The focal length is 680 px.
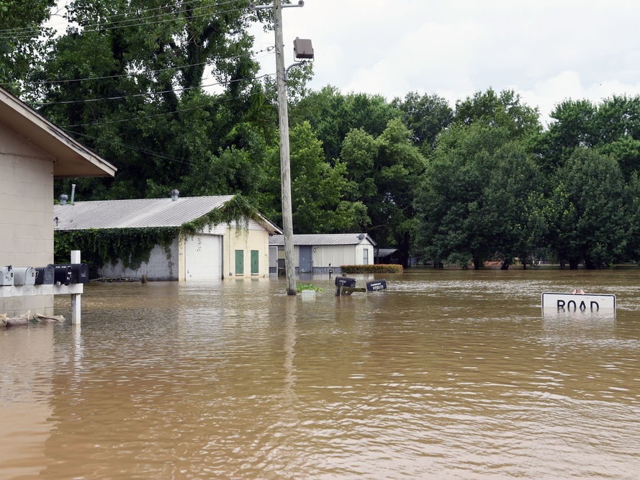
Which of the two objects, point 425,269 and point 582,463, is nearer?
point 582,463

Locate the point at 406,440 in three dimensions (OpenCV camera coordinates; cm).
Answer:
(66, 152, 519)

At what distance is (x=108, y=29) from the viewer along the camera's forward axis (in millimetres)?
55286

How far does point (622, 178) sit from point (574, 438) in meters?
68.5

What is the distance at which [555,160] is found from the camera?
3005 inches

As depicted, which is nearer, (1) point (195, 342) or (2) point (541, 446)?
(2) point (541, 446)

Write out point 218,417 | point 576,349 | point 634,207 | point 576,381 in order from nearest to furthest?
point 218,417
point 576,381
point 576,349
point 634,207

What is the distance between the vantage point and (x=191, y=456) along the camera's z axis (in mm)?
4837

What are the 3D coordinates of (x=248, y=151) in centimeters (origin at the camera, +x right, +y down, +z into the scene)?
(-597, -742, 5755)

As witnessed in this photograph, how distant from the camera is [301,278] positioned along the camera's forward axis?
1970 inches

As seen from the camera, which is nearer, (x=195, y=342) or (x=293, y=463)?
(x=293, y=463)

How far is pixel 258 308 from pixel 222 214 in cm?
2682

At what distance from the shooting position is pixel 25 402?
21.8ft

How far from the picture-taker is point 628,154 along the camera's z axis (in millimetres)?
70140

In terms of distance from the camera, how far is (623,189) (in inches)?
2613

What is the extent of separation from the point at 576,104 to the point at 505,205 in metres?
15.4

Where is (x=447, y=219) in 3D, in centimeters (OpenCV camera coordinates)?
(1367, -224, 7316)

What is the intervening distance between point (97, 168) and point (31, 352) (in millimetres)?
6811

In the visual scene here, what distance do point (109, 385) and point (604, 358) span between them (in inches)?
247

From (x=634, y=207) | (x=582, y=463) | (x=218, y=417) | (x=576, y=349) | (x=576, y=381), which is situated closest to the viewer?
(x=582, y=463)

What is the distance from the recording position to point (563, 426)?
551cm

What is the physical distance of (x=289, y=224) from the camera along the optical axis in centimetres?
2440

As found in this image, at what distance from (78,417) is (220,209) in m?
38.8
